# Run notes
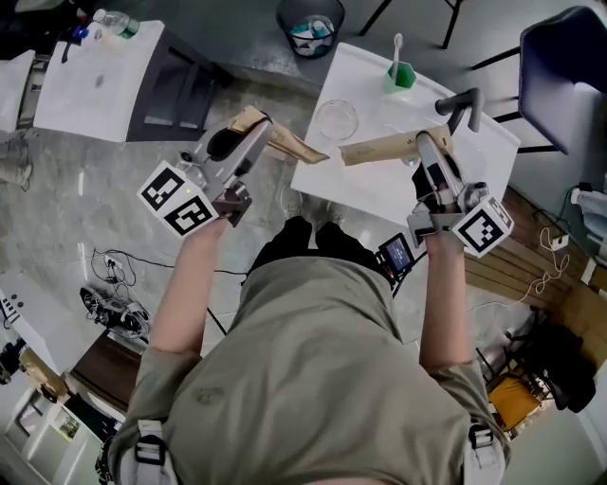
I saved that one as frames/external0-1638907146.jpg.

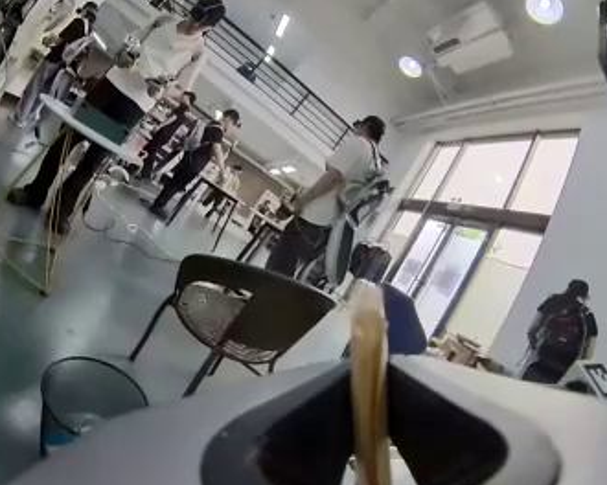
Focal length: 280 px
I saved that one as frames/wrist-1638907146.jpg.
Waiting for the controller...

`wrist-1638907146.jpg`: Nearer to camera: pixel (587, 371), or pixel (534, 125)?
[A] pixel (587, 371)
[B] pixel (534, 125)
A

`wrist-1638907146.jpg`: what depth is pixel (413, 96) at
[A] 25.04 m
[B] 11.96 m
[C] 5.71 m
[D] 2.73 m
C

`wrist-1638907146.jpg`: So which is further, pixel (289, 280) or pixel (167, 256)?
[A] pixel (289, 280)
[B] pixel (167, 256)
B

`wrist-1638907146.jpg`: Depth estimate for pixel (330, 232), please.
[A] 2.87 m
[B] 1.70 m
B

